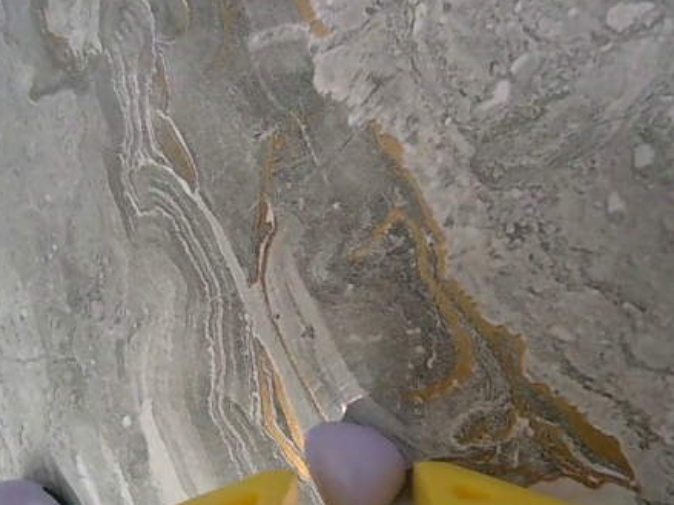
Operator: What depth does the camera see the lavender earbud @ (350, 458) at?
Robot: 9.2 cm.
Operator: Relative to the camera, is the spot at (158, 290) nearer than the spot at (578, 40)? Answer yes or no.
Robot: No.
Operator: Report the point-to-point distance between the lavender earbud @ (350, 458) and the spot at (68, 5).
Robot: The distance is about 10.6 cm.
